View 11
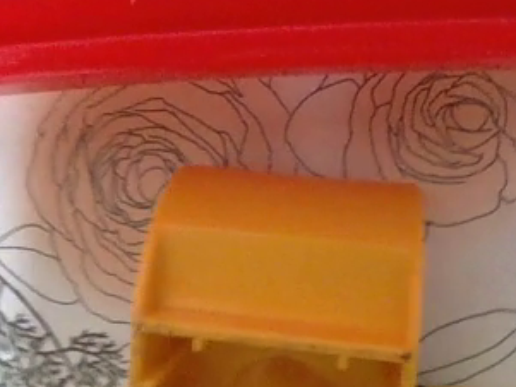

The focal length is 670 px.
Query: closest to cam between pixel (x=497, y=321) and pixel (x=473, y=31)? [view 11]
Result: Pixel (x=473, y=31)
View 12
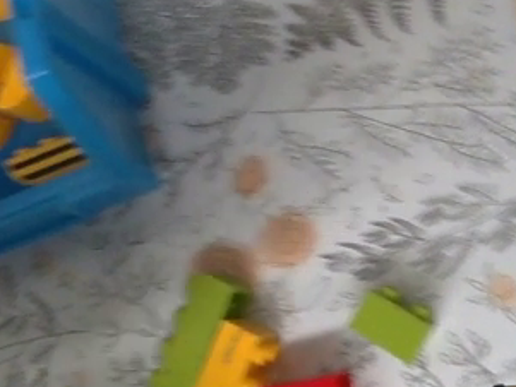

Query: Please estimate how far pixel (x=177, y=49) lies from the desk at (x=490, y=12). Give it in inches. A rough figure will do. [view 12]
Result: 7 inches
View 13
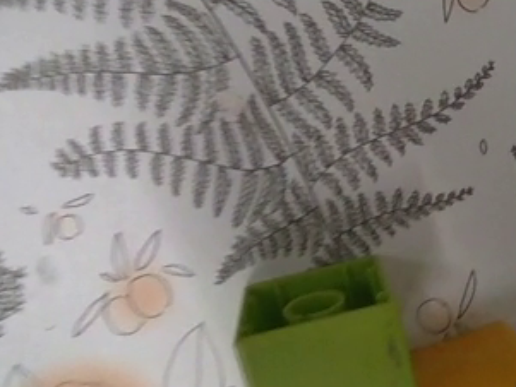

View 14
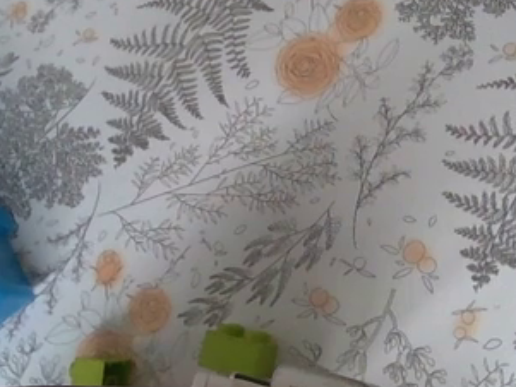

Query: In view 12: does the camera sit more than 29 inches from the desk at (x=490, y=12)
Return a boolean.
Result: False
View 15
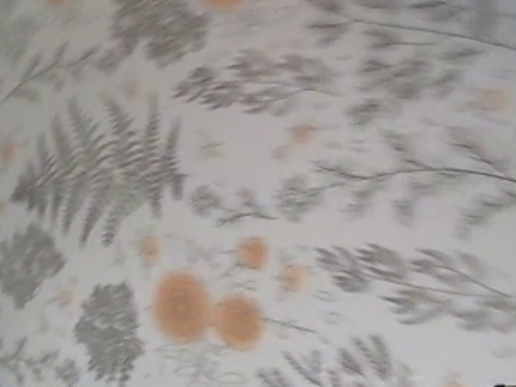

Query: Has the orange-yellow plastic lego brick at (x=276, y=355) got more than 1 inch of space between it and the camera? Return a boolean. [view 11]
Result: True
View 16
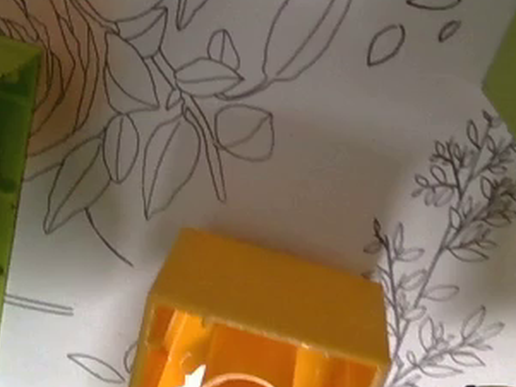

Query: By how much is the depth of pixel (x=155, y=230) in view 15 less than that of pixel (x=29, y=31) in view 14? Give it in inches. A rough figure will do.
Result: 3 inches
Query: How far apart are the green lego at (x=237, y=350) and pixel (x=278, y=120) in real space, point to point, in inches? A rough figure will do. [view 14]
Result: 5 inches
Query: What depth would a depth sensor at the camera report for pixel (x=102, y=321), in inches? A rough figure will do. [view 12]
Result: 14 inches
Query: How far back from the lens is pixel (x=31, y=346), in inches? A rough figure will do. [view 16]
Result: 5 inches
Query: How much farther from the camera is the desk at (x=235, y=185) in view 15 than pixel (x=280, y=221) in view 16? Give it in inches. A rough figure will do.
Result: 11 inches
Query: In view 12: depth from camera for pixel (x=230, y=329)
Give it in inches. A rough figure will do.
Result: 12 inches
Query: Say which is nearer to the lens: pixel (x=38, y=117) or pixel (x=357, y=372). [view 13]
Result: Pixel (x=357, y=372)
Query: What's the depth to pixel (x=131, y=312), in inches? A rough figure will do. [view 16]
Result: 4 inches
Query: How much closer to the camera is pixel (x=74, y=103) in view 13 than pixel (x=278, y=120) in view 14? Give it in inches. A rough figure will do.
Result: 10 inches
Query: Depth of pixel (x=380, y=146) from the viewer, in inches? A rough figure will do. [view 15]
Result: 13 inches
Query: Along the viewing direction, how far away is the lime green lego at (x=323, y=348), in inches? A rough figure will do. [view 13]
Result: 5 inches
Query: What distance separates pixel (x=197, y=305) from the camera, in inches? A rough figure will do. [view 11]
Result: 3 inches
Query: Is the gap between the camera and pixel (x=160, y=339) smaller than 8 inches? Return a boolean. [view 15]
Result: False
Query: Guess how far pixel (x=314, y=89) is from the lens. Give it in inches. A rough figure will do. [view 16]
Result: 4 inches
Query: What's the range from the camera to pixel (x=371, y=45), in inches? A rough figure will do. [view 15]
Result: 13 inches
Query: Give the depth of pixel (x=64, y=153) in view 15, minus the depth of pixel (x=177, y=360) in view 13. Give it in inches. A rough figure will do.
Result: 11 inches
